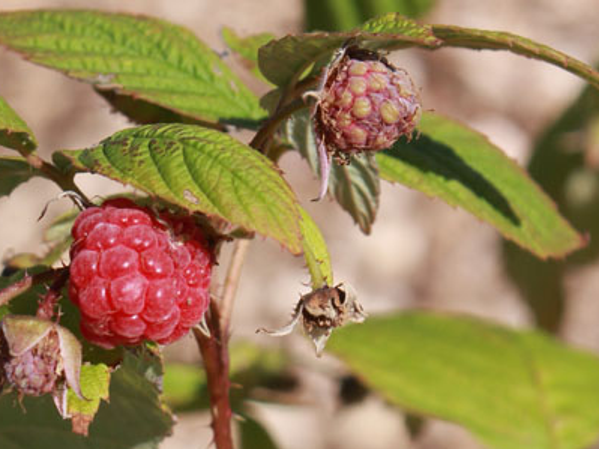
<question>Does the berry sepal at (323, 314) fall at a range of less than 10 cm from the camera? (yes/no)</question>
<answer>no</answer>
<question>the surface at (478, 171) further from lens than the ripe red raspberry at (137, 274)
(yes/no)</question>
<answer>yes</answer>
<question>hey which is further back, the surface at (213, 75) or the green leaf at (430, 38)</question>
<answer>surface at (213, 75)</answer>
